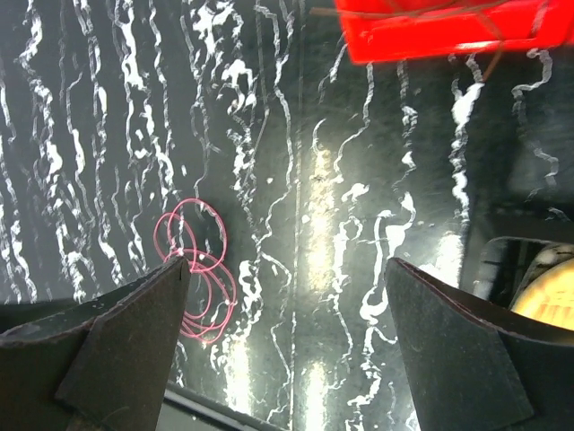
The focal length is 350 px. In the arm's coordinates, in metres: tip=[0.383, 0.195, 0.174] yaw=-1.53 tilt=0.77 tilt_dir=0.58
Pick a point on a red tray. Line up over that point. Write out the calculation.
Red tray: at (453, 29)
Going straight down, the gripper lands at: (375, 203)
Error right in the image ≈ 0.051 m
Error up in the image ≈ 0.114 m
Image right, in the arm's axes = (cos(yaw), sin(yaw)) = (cos(-1.53), sin(-1.53)) = (0.041, -0.999)
Image up, in the arm's axes = (-sin(yaw), cos(yaw)) = (0.999, 0.041)
Move = error right × image right + error up × image up = 0.051 × (0.041, -0.999) + 0.114 × (0.999, 0.041) = (0.116, -0.046) m
New position = tip + move = (0.383, 0.195) + (0.116, -0.046) = (0.499, 0.149) m
Distance to move = √(0.116² + (-0.046)²) = 0.125 m
Lined up before moving (within 0.02 m)? 0.125 ≥ 0.02, so no
